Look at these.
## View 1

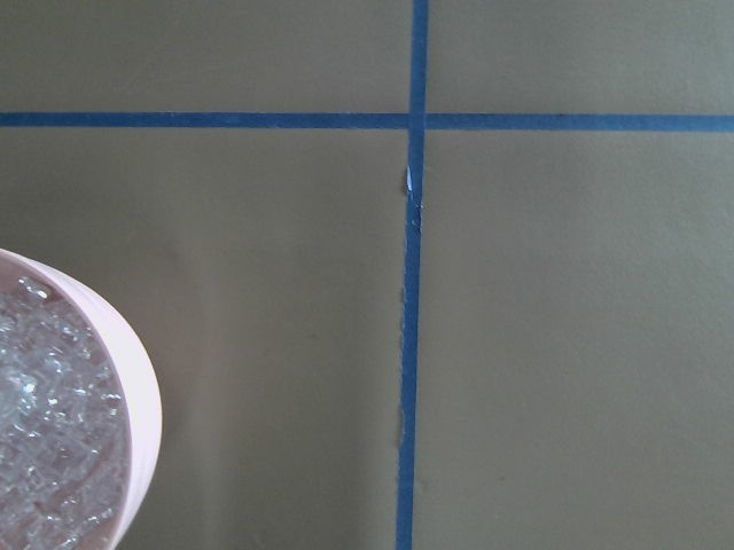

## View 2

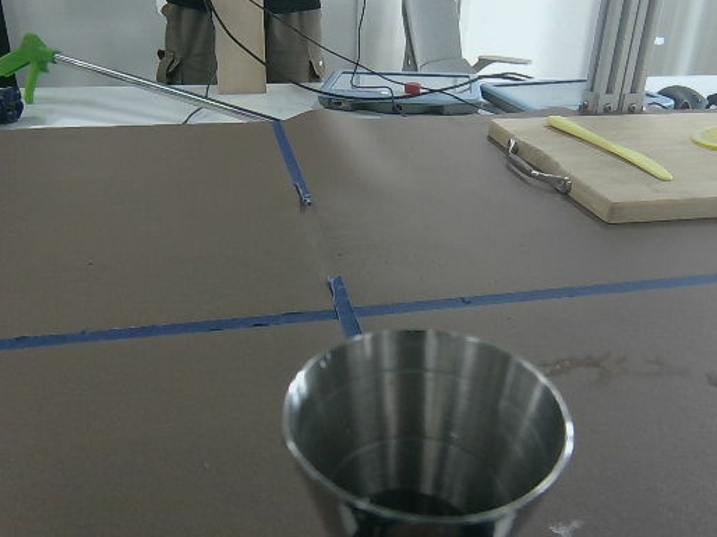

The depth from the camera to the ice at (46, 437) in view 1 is 30.6 centimeters.
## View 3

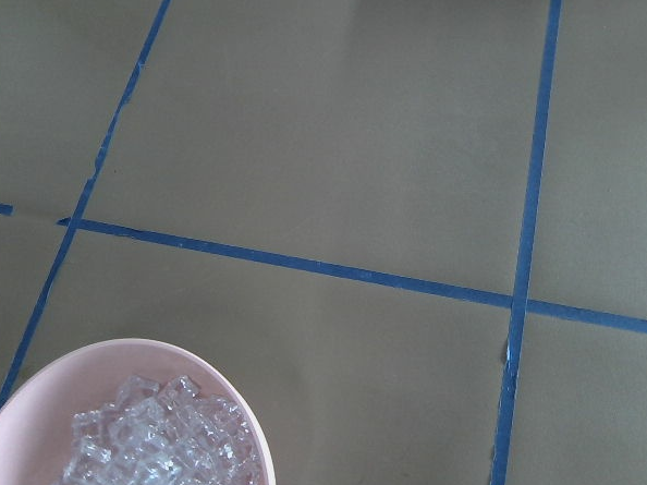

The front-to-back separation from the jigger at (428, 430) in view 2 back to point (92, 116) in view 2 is 90.1 centimeters.
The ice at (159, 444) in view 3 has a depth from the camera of 35.3 centimeters.
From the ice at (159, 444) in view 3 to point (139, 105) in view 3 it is 33.0 centimeters.
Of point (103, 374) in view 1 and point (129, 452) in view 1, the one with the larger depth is point (103, 374) in view 1.
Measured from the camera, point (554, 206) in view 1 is 32.9 centimeters away.
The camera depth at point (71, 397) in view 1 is 30.9 centimeters.
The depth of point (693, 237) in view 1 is 32.3 centimeters.
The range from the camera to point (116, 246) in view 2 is 42.7 centimeters.
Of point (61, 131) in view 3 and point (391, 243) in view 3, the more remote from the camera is point (61, 131) in view 3.
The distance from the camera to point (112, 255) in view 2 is 41.5 centimeters.
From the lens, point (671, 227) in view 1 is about 32.4 centimeters away.
